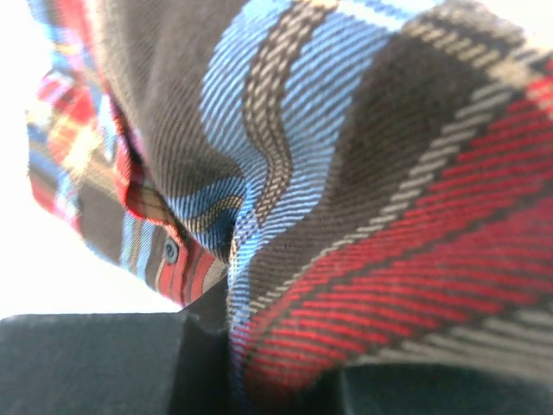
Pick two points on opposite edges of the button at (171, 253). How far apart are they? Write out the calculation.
Physical span ≈ 1.3 cm
Endpoints: (171, 239), (171, 263)
Apparent span = 263 − 239 = 24 px
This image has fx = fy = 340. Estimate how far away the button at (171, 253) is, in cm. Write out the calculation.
Depth = focal length × physical span / apparent span = 340 × 1.3 / 24 = 18.4 cm
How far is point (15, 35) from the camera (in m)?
0.24
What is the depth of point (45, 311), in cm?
28.8
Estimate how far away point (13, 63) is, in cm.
24.6
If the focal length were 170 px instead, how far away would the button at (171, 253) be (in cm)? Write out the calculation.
Depth = focal length × physical span / apparent span = 170 × 1.3 / 24 = 9.2 cm
